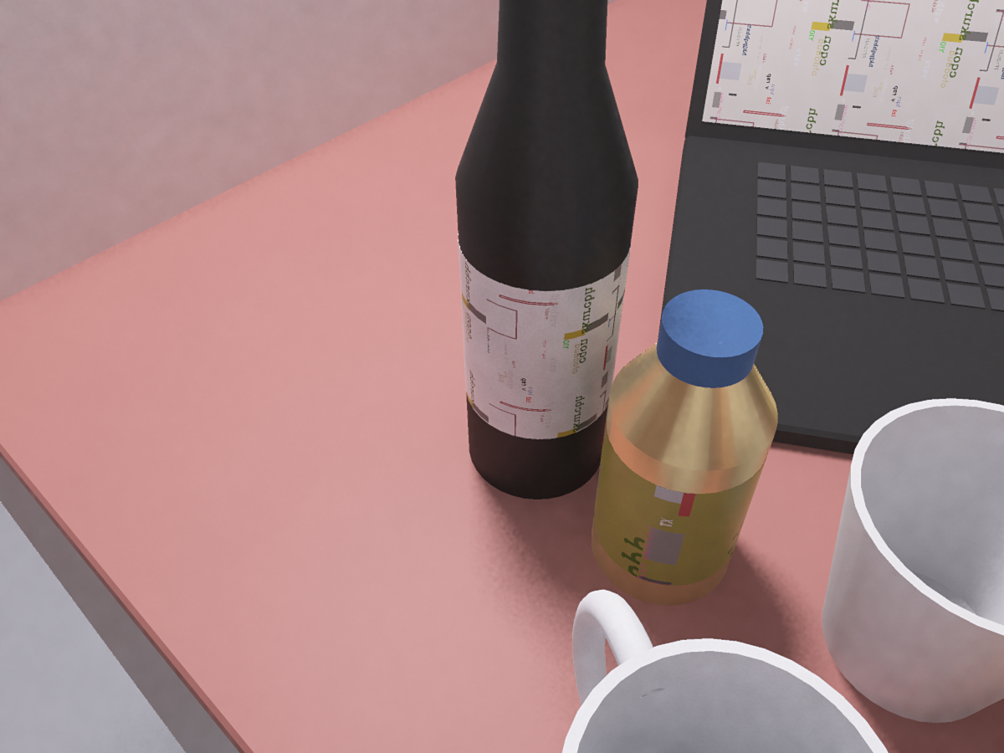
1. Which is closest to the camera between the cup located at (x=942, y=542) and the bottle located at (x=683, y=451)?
bottle
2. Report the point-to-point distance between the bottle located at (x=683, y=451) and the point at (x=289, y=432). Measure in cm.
19.5
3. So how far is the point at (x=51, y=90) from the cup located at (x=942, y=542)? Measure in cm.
44.2
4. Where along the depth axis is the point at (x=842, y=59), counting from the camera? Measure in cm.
50.3
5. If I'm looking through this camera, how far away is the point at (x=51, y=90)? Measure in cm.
41.2
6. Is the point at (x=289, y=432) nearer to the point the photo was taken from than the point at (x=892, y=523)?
no
